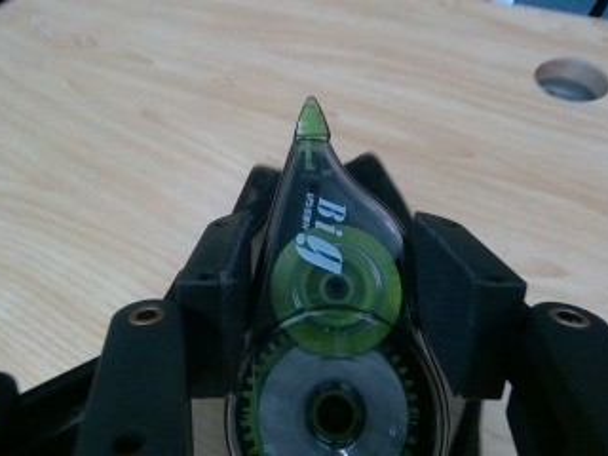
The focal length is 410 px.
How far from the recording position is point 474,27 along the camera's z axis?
1.153 feet

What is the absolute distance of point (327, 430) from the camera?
0.250 ft

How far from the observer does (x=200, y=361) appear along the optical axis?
0.07 m

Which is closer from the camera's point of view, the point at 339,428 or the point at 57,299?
the point at 339,428

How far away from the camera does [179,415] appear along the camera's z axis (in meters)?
0.05

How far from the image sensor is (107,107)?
0.33m

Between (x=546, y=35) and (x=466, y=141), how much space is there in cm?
14.3

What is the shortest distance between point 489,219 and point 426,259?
178mm

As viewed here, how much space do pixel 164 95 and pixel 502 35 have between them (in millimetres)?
282

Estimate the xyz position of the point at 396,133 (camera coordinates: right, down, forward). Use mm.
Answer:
(64, -66, 290)

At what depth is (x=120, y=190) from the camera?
0.28m

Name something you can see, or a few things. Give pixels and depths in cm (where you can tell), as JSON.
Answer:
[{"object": "clear teardrop-shaped correction tape dispenser", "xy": [320, 204]}, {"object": "wooden table", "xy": [76, 143], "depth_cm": 30.9}]

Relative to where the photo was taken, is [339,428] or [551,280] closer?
[339,428]

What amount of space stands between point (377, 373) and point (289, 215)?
3.7cm

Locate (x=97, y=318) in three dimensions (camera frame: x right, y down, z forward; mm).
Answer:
(-117, 51, 229)

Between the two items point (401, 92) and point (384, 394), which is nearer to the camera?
point (384, 394)

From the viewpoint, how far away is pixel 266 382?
0.08 meters

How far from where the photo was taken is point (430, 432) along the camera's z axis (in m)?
0.08
